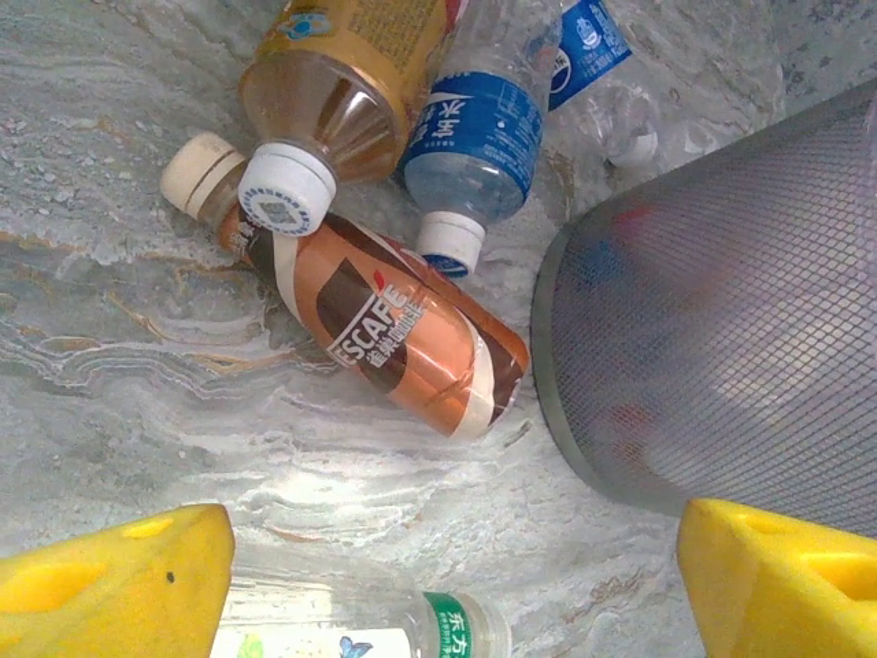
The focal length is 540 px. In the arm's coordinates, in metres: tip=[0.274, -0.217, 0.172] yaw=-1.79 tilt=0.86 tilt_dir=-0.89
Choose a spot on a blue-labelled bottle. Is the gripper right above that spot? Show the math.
Blue-labelled bottle: pixel (476, 137)
Where the gripper would land: (230, 473)
Gap right in the picture ≈ 0.079 m
Gap up in the picture ≈ 0.146 m
Picture right, in the arm's axes = (cos(yaw), sin(yaw)) = (cos(-1.79), sin(-1.79)) = (-0.217, -0.976)
Picture up, in the arm's axes = (-sin(yaw), cos(yaw)) = (0.976, -0.217)
Move = gap right × picture right + gap up × picture up = 0.079 × (-0.217, -0.976) + 0.146 × (0.976, -0.217) = (0.125, -0.109) m
New position = tip + move = (0.274, -0.217) + (0.125, -0.109) = (0.399, -0.326) m
Length of the move = √(0.125² + (-0.109)²) = 0.166 m
Lined up (within 0.02 m)? 0.166 ≥ 0.02, so no
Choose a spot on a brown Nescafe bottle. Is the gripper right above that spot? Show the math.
Brown Nescafe bottle: pixel (378, 309)
Where the gripper would land: (230, 473)
Gap right in the picture ≈ 0.037 m
Gap up in the picture ≈ 0.064 m
Picture right, in the arm's axes = (cos(yaw), sin(yaw)) = (cos(-1.79), sin(-1.79)) = (-0.217, -0.976)
Picture up, in the arm's axes = (-sin(yaw), cos(yaw)) = (0.976, -0.217)
Move = gap right × picture right + gap up × picture up = 0.037 × (-0.217, -0.976) + 0.064 × (0.976, -0.217) = (0.054, -0.050) m
New position = tip + move = (0.274, -0.217) + (0.054, -0.050) = (0.328, -0.267) m
Length of the move = √(0.054² + (-0.050)²) = 0.074 m
Lined up (within 0.02 m)? 0.074 ≥ 0.02, so no
